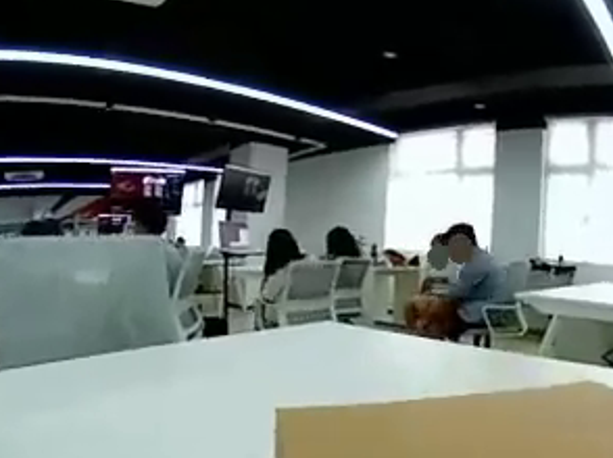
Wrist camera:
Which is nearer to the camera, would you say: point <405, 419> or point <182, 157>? point <405, 419>
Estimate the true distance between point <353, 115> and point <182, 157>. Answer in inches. 108.8 inches
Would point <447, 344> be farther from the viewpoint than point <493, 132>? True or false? false
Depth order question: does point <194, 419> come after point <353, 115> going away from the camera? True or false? false
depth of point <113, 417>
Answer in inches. 19.6 inches
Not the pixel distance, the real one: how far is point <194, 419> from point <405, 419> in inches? 12.8 inches
